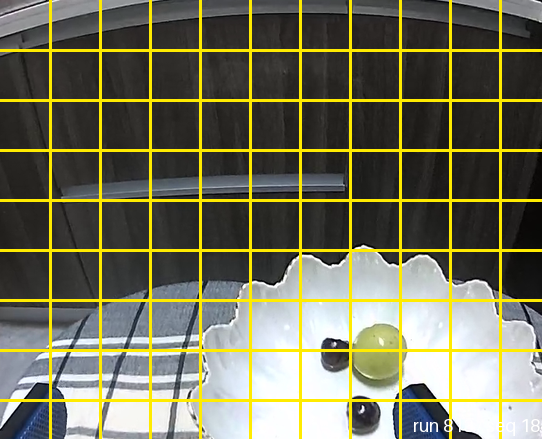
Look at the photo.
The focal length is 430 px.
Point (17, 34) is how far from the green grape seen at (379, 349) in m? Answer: about 0.780m
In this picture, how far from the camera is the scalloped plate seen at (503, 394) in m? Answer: about 0.300m
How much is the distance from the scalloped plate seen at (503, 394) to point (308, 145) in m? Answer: about 0.572m
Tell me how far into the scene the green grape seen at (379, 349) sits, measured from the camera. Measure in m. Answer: about 0.332m
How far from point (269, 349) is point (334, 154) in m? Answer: about 0.508m
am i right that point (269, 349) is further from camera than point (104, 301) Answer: no
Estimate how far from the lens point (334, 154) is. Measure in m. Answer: about 0.791m
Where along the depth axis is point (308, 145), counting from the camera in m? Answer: about 0.782m
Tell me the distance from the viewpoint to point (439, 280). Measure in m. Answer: about 0.380m
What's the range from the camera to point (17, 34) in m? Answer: about 0.634m
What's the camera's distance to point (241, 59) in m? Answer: about 0.695m
